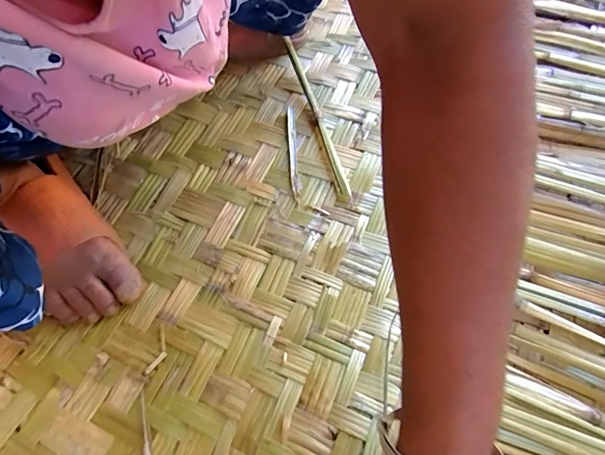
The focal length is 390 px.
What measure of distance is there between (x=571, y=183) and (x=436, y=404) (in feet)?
1.05

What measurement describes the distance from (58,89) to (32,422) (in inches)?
11.07

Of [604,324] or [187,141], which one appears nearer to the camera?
[604,324]

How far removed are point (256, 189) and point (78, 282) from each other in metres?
0.19

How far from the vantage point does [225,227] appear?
16.19 inches

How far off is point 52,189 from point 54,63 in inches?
9.35

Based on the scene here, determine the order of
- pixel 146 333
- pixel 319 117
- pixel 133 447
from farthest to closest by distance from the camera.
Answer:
pixel 319 117
pixel 146 333
pixel 133 447

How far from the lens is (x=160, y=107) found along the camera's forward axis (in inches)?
11.03

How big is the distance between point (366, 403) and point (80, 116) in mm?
281

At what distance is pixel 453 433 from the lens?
0.18 metres

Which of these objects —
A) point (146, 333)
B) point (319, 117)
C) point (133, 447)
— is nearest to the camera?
point (133, 447)

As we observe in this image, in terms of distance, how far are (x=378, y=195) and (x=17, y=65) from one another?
31.8 centimetres

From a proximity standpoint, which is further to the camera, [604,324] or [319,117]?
[319,117]

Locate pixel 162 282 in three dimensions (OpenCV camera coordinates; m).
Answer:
(-0.137, 0.054, 0.388)

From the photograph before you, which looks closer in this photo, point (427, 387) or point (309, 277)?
point (427, 387)

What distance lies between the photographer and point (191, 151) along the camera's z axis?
18.07 inches

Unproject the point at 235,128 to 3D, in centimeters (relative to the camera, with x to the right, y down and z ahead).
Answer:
(-8.1, -12.0, 47.8)

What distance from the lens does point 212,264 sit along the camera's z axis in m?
0.39

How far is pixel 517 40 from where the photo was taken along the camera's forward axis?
162 mm

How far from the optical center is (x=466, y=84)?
165 mm

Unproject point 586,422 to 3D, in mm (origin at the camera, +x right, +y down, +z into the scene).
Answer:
(209, 143, 290)

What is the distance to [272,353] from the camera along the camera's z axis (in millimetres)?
340

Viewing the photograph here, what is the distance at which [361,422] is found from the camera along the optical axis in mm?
304
